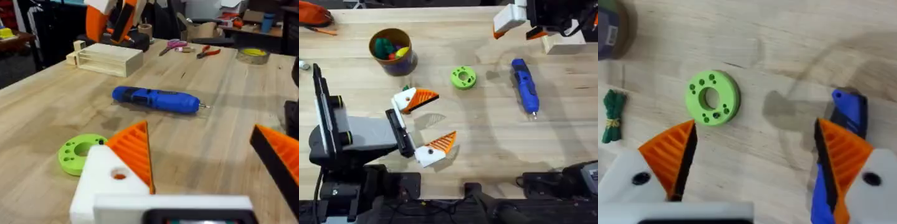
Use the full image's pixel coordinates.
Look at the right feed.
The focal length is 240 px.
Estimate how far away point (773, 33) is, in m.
0.351
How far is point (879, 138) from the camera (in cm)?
32.9
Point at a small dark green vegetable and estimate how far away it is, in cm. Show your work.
Position in the image: (614, 116)
Endpoints: (609, 142), (616, 90)
Apparent size = sqrt((616 - 609)**2 + (142 - 90)**2) = 52 px
Physical size ~ 10.0 cm
Distance = focal length * physical size / apparent size = 240 * 10.0 / 52 = 46.2 cm
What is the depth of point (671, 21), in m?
0.400
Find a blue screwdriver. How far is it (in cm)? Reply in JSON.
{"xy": [845, 114], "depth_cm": 30.4}
